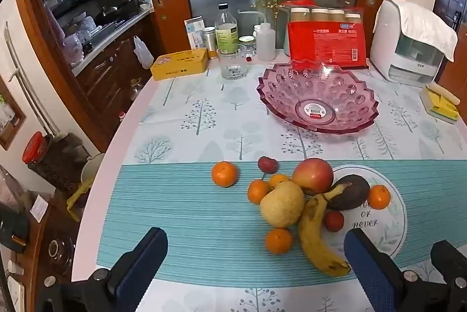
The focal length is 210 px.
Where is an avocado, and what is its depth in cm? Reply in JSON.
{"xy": [351, 193], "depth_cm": 30.8}
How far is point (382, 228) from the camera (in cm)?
31.7
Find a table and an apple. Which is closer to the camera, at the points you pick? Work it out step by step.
Table: at (193, 129), depth ≈ 46.6 cm
Apple: at (313, 176), depth ≈ 31.9 cm
Depths: 31.9 < 46.6
Closer: apple
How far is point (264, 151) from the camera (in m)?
0.422
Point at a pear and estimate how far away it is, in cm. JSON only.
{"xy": [282, 203], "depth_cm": 29.3}
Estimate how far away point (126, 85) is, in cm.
141.1
